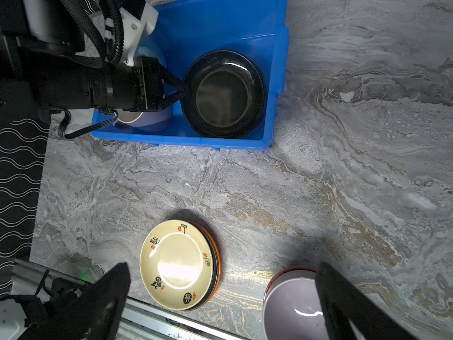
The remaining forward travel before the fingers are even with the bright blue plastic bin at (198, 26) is forty centimetres.
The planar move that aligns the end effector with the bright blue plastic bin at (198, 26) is four centimetres to the left and fifteen centimetres up.
